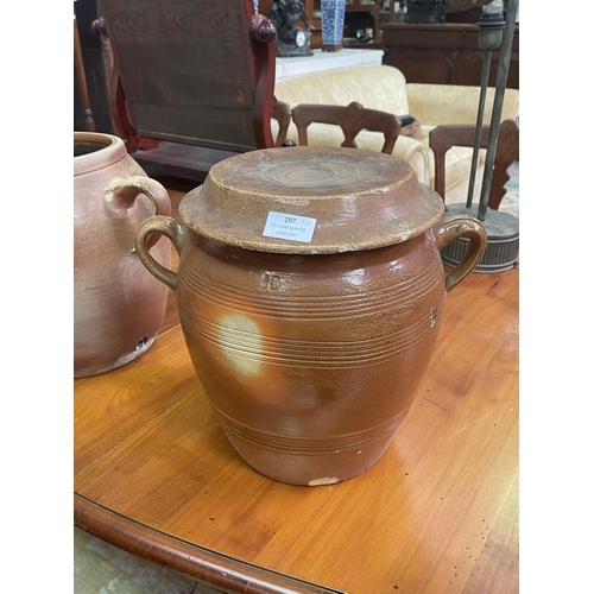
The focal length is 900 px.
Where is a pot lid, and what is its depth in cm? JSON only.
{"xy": [310, 201], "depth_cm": 97.7}
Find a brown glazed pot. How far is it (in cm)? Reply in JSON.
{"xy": [311, 301], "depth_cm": 98.0}
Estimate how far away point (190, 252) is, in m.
1.032
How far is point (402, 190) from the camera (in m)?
1.005
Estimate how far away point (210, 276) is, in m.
1.007
